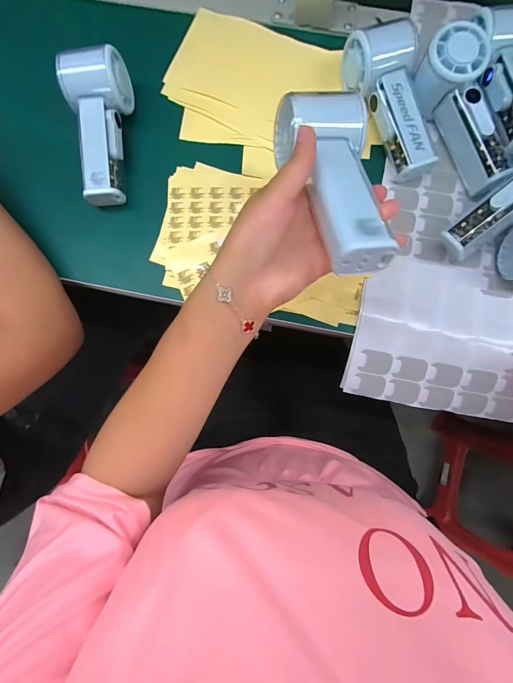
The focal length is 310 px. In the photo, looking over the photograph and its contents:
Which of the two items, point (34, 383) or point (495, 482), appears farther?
point (495, 482)

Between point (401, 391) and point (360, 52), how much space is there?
1.143ft

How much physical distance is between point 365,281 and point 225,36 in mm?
337

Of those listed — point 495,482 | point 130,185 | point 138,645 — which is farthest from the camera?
point 495,482

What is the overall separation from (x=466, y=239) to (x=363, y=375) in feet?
0.54

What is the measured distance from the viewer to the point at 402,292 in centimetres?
32.6

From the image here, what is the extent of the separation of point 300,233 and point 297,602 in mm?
235

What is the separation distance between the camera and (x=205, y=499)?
0.752ft

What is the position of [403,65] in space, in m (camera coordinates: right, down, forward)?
(0.150, -0.282, 0.317)

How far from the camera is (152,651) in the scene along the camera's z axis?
0.510ft

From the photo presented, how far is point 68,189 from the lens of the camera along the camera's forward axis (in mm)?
359

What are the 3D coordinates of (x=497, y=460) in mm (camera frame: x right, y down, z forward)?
(655, 323, 845)

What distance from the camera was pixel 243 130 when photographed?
357mm

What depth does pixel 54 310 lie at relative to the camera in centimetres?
32.0

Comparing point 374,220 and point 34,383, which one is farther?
point 34,383

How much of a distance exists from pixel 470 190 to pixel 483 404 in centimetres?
23.2

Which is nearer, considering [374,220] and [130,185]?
[374,220]

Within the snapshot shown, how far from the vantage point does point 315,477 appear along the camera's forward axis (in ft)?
1.17

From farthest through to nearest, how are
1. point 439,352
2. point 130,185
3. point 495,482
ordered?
point 495,482 → point 130,185 → point 439,352

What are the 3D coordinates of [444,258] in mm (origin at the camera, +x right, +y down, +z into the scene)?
(202, -89, 332)

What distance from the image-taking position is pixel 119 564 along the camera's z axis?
208 millimetres

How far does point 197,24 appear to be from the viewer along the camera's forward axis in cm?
37.1

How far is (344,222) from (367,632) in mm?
234
